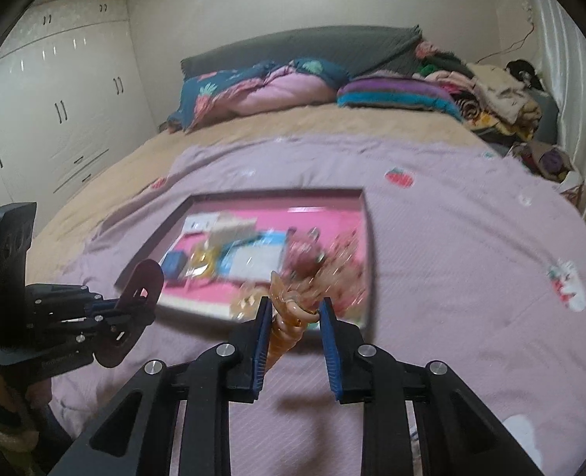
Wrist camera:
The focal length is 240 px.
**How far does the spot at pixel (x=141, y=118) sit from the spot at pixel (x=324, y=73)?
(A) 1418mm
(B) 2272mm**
(B) 2272mm

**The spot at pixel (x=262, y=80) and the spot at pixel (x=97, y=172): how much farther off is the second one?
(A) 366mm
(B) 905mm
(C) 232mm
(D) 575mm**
(D) 575mm

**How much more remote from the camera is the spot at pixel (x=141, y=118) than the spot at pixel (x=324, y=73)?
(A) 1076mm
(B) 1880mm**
(A) 1076mm

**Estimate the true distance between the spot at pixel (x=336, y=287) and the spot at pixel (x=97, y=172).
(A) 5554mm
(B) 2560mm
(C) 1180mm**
(B) 2560mm

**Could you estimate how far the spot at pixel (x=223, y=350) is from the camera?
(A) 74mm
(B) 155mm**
(A) 74mm

